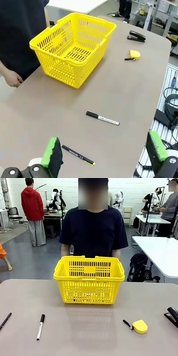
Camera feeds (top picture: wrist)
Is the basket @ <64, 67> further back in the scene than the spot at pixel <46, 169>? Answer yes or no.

yes

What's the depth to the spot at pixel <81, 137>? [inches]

around 23.0 inches

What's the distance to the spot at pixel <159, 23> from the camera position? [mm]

around 3088 millimeters

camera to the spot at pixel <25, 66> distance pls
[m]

around 0.888 meters

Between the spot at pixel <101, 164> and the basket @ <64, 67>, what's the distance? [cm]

around 38.2 centimeters

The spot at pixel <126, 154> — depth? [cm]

around 55.1 centimeters

